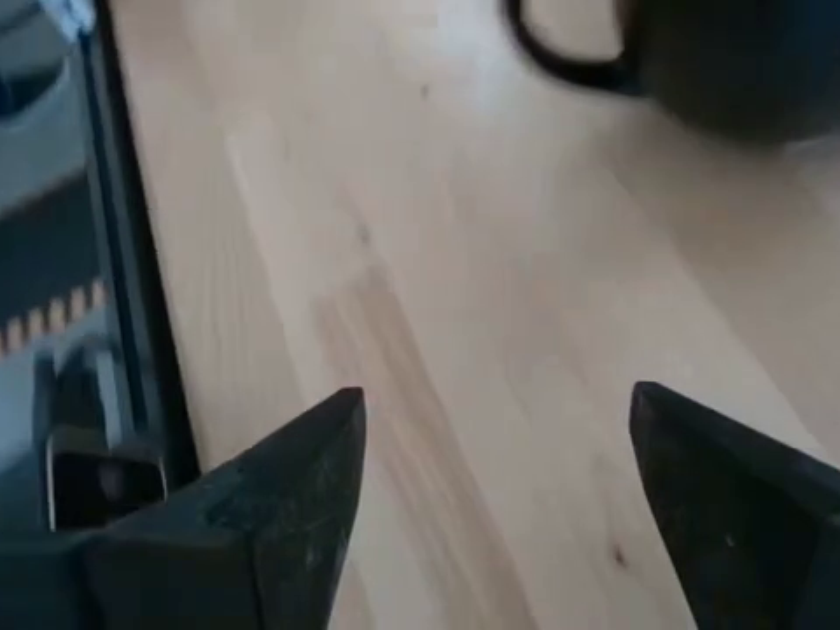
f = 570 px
Q1. is the mug left of the jaws
(yes/no)
A1. no

Q2. How far is the handle from where the fingertips are? Measure in cm. A rough figure will do. Reply in plain English.
A2. approx 17 centimetres

Q3. Say the depth of the mug. Measure in cm. A rough figure will do. Reply in plain English.
A3. Looks like 15 centimetres.

